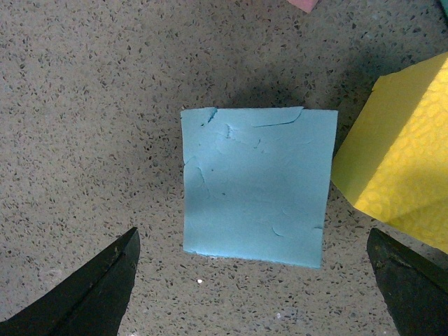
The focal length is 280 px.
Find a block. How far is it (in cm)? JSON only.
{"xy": [257, 168], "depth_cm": 9.9}
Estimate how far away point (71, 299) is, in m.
0.065
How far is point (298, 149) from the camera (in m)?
0.096
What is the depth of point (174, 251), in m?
0.178
